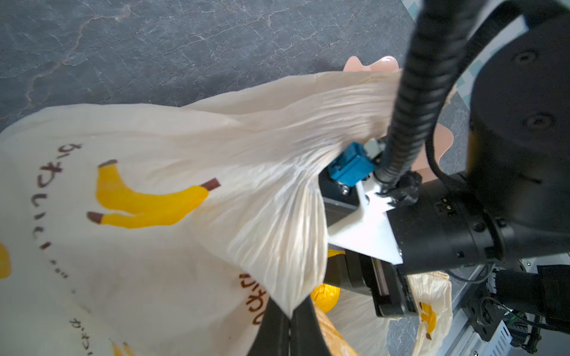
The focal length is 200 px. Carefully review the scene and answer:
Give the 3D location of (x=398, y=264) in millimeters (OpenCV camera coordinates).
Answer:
(74, 56, 131)

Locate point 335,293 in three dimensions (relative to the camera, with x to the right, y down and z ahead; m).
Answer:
(0.058, 0.133, 0.235)

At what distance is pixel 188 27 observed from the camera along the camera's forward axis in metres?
0.34

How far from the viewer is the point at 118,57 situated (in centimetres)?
28.8

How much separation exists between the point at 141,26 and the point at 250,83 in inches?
7.16

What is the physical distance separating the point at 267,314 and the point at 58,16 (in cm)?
45.0

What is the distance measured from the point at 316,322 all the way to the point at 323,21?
53.4 centimetres

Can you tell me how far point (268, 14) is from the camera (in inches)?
15.74

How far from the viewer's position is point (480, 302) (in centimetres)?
35.9

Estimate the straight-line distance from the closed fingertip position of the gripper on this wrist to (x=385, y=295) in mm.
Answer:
71

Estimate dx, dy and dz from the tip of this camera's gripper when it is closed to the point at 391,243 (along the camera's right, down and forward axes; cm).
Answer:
(6.7, -0.8, 3.2)

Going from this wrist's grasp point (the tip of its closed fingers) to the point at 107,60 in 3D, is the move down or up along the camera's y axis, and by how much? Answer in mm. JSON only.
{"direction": "up", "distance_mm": 200}

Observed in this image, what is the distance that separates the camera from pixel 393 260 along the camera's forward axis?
0.13 m

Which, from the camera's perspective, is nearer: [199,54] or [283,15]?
[199,54]

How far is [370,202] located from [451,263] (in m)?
0.08

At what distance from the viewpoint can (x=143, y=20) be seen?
314 millimetres

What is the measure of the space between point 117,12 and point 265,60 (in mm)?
233

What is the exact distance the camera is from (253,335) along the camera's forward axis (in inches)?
4.29

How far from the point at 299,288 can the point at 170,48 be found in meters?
0.38

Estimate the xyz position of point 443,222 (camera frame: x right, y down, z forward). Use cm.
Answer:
(9.9, 2.9, 12.5)

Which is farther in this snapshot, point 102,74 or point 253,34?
point 253,34

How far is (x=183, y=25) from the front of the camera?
1.094 ft

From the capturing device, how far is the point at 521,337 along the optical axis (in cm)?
37.0

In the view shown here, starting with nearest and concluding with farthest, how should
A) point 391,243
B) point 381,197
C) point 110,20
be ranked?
point 381,197, point 391,243, point 110,20

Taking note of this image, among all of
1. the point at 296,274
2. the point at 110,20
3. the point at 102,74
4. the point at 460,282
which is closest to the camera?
the point at 296,274

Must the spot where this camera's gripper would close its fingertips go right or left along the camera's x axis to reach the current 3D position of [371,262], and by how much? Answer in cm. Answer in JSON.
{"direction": "right", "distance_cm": 5.7}

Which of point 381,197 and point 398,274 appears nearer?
point 381,197
